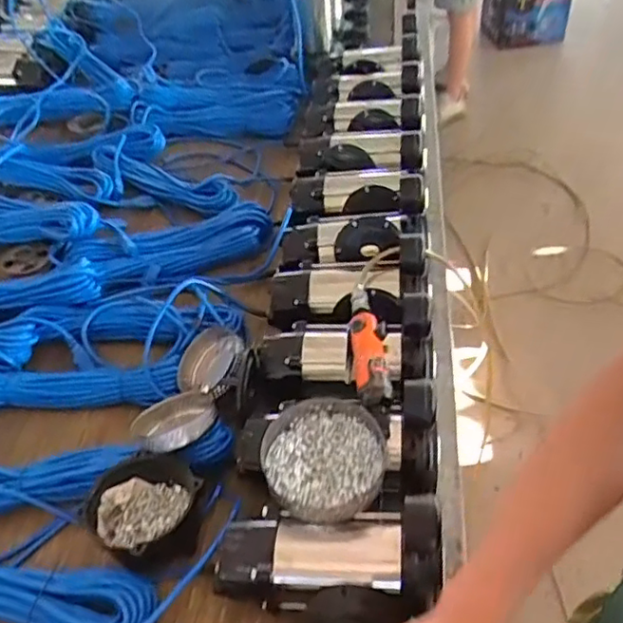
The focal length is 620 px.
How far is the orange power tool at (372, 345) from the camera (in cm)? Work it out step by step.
Edges: (358, 285), (375, 405)
True span across the line of sight ≈ 15.3 cm
Apparent span = √((375 - 358)² + (405 - 285)²) = 121 px
Depth = focal length × true span / apparent span = 620 × 15.3 / 121 = 78.4 cm
